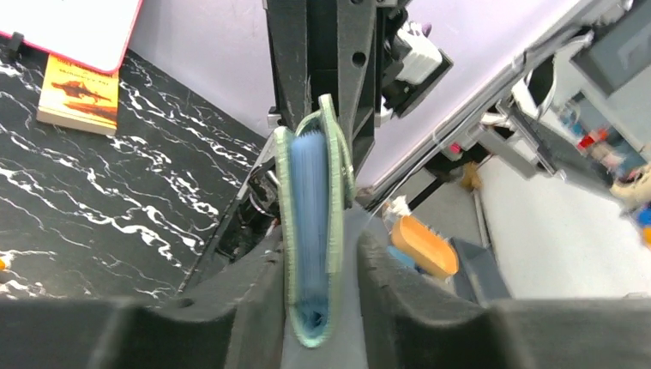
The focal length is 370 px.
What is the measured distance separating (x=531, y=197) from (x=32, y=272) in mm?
3313

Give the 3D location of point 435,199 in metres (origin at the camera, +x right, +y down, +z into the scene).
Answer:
(0.921, 0.127, 3.102)

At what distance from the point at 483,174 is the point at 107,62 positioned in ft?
11.958

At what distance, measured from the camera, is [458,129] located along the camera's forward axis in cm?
78.4

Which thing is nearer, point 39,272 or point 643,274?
point 39,272

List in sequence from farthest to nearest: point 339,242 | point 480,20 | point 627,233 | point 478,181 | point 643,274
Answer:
point 478,181
point 627,233
point 643,274
point 480,20
point 339,242

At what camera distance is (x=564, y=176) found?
0.612 meters

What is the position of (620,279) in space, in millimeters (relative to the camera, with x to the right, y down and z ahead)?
(1751, 563, 2156)

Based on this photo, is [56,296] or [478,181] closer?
[56,296]

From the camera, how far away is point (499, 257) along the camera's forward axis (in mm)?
2954

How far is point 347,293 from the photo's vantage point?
2.363ft

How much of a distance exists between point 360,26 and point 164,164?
54.5 cm

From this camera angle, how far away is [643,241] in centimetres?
218.5

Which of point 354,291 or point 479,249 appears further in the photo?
point 479,249

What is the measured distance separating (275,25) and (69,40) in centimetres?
61.4

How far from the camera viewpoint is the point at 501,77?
0.715 metres

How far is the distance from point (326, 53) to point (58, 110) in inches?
21.27

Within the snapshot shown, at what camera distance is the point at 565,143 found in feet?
2.462

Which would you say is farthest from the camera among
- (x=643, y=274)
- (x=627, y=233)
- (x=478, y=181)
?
(x=478, y=181)

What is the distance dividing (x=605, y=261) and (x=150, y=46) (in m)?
2.708

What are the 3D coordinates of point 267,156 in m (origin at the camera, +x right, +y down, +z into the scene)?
(-0.131, -0.062, 0.835)

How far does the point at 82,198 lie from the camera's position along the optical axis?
1.736 feet

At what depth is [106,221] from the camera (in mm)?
529
